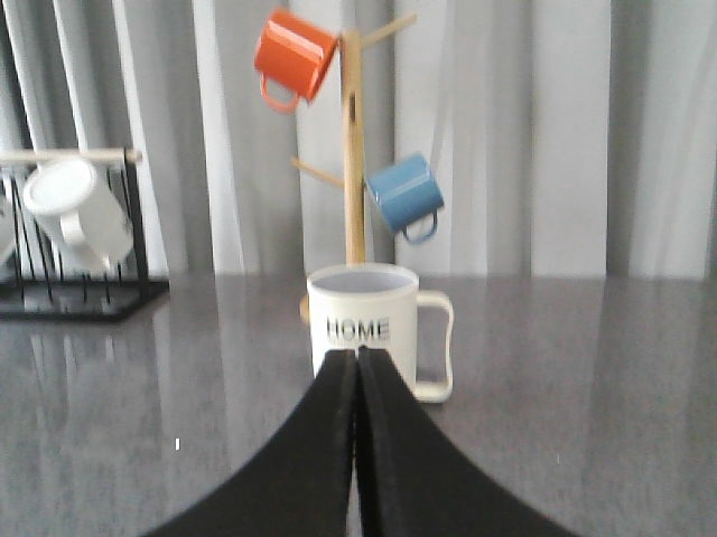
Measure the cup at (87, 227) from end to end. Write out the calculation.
Actual span ≈ 12.7 cm
Endpoints: (46, 165), (112, 265)
Span in the image = sqrt((112 - 46)^2 + (265 - 165)^2) = 120 px
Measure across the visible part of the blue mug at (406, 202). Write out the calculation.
Actual span ≈ 6.6 cm
Endpoints: (382, 215), (438, 188)
Span in the image = sqrt((438 - 382)^2 + (215 - 188)^2) = 62 px
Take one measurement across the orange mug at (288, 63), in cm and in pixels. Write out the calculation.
Actual span ≈ 7.2 cm
Endpoints: (257, 47), (322, 80)
Span in the image = sqrt((322 - 257)^2 + (80 - 47)^2) = 73 px
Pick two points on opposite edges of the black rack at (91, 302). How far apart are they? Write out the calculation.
Actual span ≈ 18.8 cm
Endpoints: (84, 151), (84, 320)
Span in the image = 320 - 151 = 169 px
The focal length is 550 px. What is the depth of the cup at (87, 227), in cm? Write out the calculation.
Depth = focal length * actual span / span in the image = 550 * 12.7 / 120 = 58.2 cm
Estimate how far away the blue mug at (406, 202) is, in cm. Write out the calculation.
Depth = focal length * actual span / span in the image = 550 * 6.6 / 62 = 58.5 cm
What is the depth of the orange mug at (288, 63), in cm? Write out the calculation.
Depth = focal length * actual span / span in the image = 550 * 7.2 / 73 = 54.2 cm
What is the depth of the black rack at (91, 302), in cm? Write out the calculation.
Depth = focal length * actual span / span in the image = 550 * 18.8 / 169 = 61.2 cm
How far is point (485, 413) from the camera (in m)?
0.40
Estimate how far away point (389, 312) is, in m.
0.37
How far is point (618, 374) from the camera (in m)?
0.45
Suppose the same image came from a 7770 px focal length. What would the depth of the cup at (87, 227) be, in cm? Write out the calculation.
Depth = focal length * actual span / span in the image = 7770 * 12.7 / 120 = 822.3 cm
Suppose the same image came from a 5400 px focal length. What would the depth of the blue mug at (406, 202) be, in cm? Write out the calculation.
Depth = focal length * actual span / span in the image = 5400 * 6.6 / 62 = 574.8 cm
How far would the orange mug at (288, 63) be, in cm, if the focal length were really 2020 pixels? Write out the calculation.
Depth = focal length * actual span / span in the image = 2020 * 7.2 / 73 = 199.2 cm
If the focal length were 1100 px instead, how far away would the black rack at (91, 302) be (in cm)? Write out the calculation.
Depth = focal length * actual span / span in the image = 1100 * 18.8 / 169 = 122.4 cm
